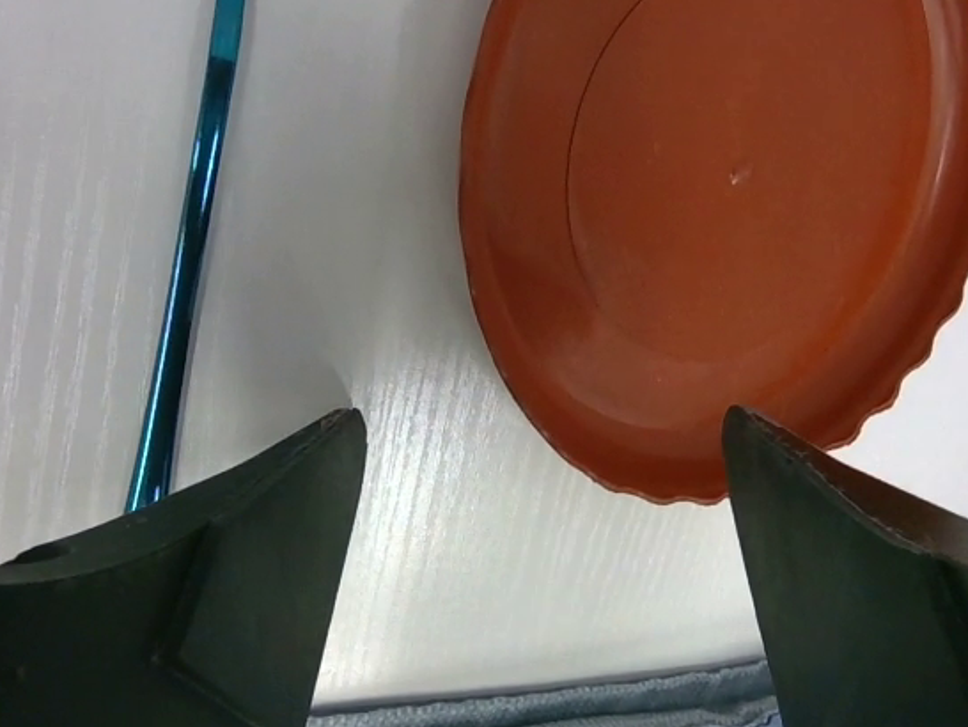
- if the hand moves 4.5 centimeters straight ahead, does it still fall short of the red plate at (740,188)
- yes
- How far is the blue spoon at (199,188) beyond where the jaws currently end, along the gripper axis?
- About 0.018 meters along the axis.
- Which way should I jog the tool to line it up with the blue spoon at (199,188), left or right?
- Left.
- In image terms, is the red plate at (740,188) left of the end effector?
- no
